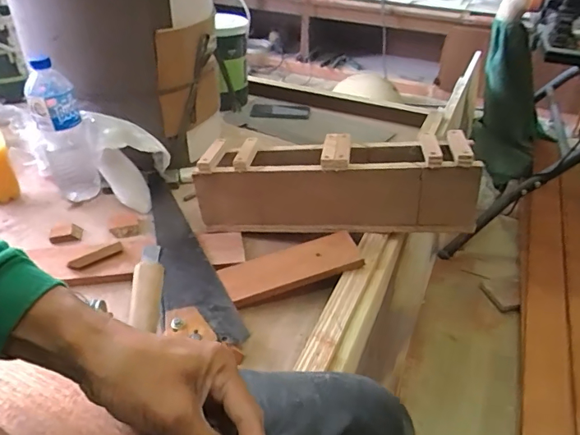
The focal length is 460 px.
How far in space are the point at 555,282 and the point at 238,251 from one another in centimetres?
83.8

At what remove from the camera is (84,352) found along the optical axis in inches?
12.25

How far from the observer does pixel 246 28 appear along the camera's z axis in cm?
117.2

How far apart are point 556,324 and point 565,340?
0.139 ft

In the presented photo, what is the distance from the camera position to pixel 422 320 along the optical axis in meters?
1.15

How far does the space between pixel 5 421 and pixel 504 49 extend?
1466 millimetres

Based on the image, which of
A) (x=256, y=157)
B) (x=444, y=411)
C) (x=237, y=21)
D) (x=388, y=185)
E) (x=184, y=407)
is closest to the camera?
(x=184, y=407)

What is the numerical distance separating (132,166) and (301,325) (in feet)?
1.50

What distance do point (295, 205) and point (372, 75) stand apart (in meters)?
1.54

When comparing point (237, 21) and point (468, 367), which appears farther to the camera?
point (237, 21)

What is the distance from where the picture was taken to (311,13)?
2.18 m

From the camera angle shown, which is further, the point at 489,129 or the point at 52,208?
the point at 489,129

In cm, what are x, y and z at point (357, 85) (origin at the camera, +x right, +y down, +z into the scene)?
(31.8, -61.8, 217.5)

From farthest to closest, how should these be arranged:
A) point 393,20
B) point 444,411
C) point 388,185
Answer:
1. point 393,20
2. point 444,411
3. point 388,185

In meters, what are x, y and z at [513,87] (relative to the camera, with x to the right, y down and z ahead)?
(0.663, -0.387, 1.381)

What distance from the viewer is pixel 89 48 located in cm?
81.5

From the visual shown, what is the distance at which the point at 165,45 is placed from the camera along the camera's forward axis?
81.4cm

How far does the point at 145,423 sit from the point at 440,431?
2.622 ft

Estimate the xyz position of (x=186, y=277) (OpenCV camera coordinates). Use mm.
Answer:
(-158, 90, 705)

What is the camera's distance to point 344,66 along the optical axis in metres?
2.39

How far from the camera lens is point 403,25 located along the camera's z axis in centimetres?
201.9

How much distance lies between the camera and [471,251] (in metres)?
1.34

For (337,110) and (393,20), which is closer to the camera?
(337,110)
